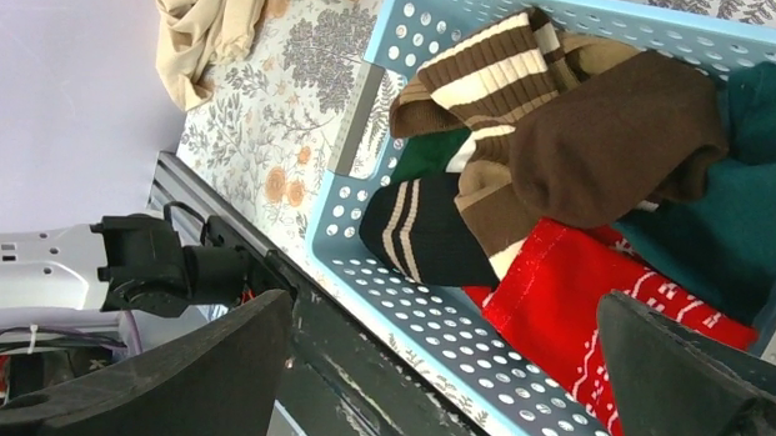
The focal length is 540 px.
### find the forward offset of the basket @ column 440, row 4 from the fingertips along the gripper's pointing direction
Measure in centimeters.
approximately 27.5 cm

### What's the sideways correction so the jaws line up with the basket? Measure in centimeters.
0.4 cm left

